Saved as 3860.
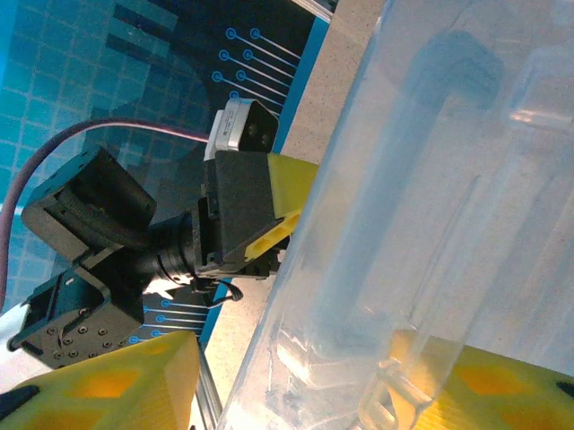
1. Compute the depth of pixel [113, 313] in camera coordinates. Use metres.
0.255
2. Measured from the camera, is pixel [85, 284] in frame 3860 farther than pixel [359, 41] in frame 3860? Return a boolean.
false
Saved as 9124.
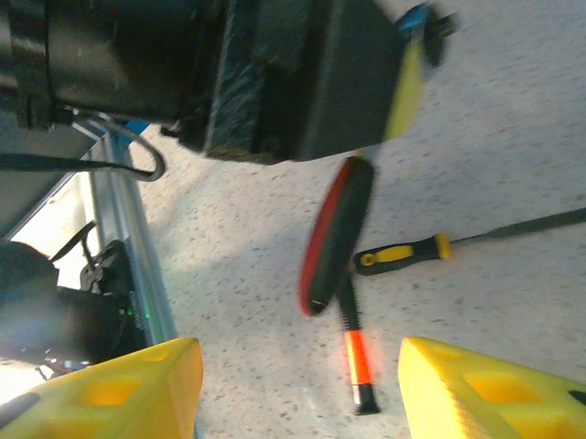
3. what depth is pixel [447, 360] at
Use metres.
0.075
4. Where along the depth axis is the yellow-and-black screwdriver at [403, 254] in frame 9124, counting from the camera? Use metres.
0.227
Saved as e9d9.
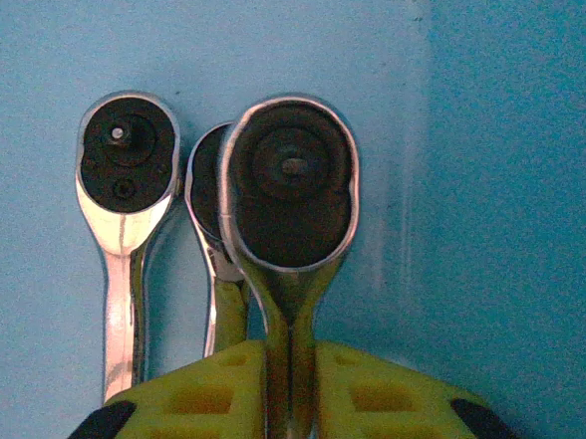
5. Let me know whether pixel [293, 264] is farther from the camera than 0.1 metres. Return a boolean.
false
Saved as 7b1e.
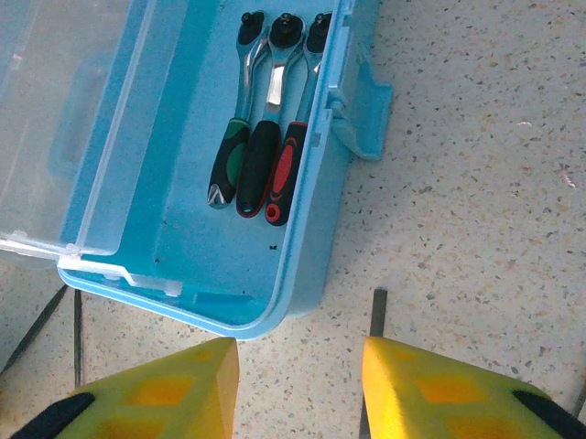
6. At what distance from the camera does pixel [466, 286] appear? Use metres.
0.189
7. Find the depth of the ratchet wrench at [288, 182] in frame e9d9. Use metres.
0.077
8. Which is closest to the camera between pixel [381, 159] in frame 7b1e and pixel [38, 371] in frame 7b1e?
pixel [381, 159] in frame 7b1e
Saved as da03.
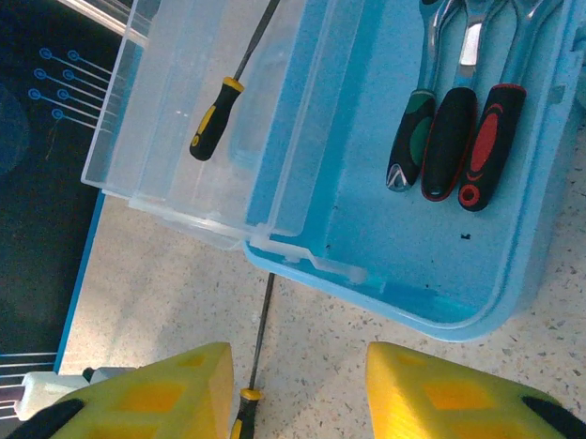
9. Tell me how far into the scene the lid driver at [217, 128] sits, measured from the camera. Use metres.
0.259
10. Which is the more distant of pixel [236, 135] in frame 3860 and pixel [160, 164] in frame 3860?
pixel [160, 164] in frame 3860
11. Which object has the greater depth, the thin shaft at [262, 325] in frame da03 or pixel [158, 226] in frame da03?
pixel [158, 226] in frame da03
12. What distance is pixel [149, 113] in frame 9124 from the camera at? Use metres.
0.097
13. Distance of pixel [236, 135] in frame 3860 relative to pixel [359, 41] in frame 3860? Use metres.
0.339
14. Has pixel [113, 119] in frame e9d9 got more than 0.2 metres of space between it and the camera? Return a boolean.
false
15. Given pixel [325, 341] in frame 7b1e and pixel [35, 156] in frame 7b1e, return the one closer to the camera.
pixel [325, 341] in frame 7b1e
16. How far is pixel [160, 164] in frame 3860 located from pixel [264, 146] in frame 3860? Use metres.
0.396
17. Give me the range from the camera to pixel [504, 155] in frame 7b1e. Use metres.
0.195
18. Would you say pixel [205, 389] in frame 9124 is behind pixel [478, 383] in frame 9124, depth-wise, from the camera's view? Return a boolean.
true
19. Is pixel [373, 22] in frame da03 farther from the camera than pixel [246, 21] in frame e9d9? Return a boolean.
true
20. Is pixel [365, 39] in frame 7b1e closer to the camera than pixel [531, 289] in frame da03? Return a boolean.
false
